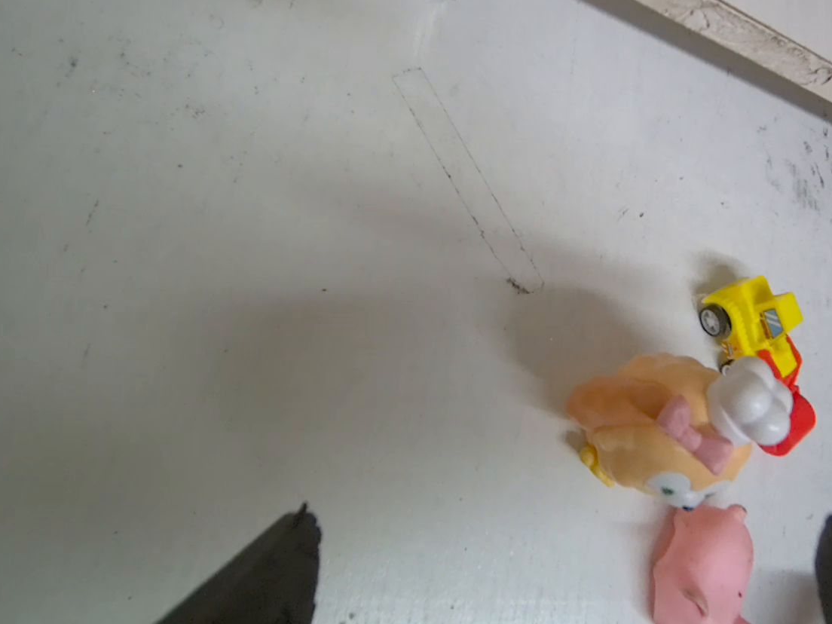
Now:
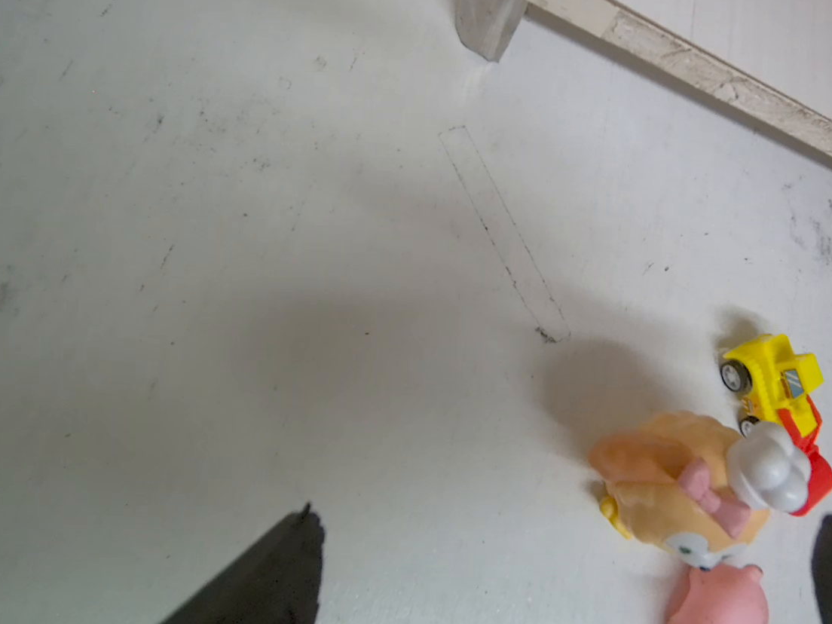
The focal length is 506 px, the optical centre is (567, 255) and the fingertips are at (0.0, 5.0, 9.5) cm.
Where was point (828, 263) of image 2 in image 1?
[805, 205]
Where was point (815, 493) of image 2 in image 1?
[796, 430]
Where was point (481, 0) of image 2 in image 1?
out of view
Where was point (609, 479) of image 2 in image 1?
[588, 426]
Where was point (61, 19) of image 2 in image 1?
out of view
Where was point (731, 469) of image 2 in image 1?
[711, 405]
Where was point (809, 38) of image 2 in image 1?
out of view
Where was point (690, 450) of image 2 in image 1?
[669, 389]
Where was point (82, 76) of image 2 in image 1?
out of view
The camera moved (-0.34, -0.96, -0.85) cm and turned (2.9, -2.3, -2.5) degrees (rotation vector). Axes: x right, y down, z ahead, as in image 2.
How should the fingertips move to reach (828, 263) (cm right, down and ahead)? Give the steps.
Same point in image 1: (805, 205)
Lens distortion: small, but non-square pixels can throw off triangulation
Depth by eye ≈ 27.6 cm
Right of the camera = (x − centre x) × depth ÷ focal length = (828 − 567) × 27.6 ÷ 506 = 14.2 cm
Down from the camera = (y − centre y) × depth ÷ focal length = (263 − 255) × 27.6 ÷ 506 = 0.4 cm
From the fingertips = (right, down, depth) − fingertips = (14.2, 0.4, 27.6) − (0.0, 5.0, 9.5) = (14.2, -4.6, 18.1) cm
If I closed now, would that point be between the fingertips? no
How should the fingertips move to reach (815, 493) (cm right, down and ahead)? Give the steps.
Same point in image 1: (796, 430)
Lens distortion: small, but non-square pixels can throw off triangulation
Depth by eye ≈ 21.7 cm
Right of the camera ≈ 10.6 cm
Down from the camera ≈ 9.6 cm
From the fingertips = (right, down, depth) − fingertips = (10.6, 9.6, 21.7) − (0.0, 5.0, 9.5) = (10.6, 4.6, 12.2) cm
If I closed now, would that point be between the fingertips? no
